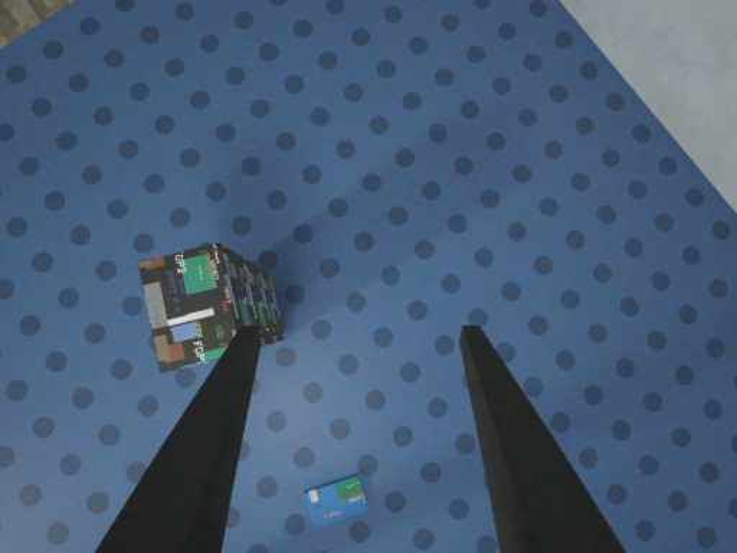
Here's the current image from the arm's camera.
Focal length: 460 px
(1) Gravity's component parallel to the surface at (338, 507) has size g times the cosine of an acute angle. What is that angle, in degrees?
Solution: 90
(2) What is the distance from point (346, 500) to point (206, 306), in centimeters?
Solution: 35.0
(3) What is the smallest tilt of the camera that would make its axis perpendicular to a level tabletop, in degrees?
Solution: 6
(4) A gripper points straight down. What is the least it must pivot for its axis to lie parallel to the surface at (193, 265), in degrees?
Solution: 90
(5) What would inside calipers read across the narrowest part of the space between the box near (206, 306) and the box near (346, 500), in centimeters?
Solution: 19.1
